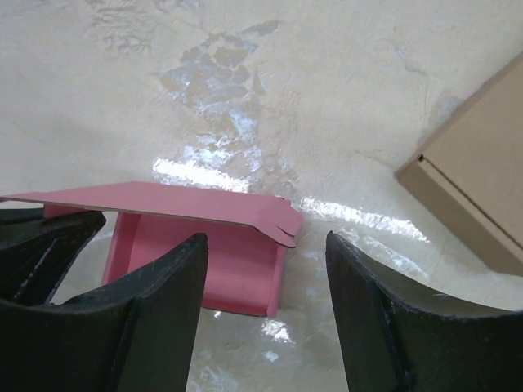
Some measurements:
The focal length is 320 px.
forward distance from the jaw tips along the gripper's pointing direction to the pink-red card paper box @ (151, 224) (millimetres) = 71
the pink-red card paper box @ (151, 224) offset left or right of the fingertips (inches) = 4 to the left
